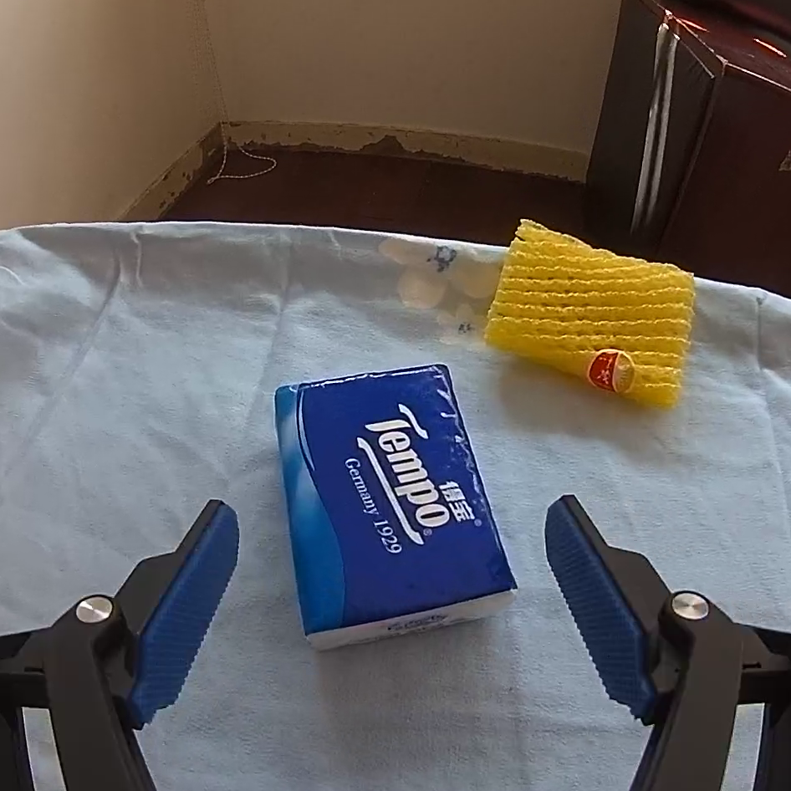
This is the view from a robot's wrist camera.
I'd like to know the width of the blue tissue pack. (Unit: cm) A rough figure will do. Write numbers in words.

Five centimetres.

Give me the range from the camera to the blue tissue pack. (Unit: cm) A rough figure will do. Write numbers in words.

Twelve centimetres.

